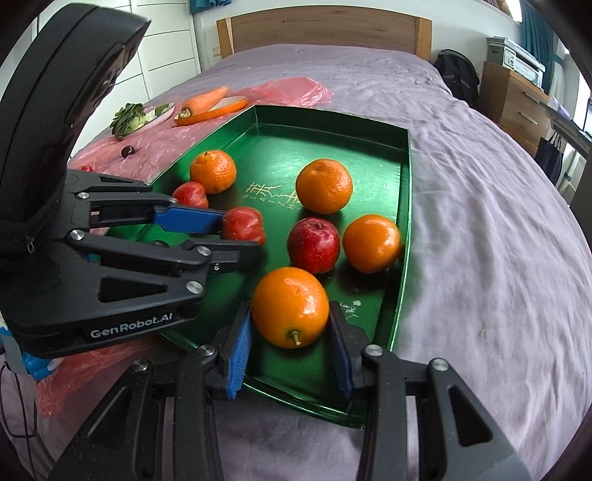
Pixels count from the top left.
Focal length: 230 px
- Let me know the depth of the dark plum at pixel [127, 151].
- About 0.324 m.
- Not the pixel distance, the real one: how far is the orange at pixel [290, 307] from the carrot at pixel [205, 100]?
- That's roughly 0.500 m.
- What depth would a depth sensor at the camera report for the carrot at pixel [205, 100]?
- It's about 0.401 m away.
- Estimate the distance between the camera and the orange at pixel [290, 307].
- Close to 0.097 m.
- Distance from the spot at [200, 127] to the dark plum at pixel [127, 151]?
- Roughly 0.160 m.
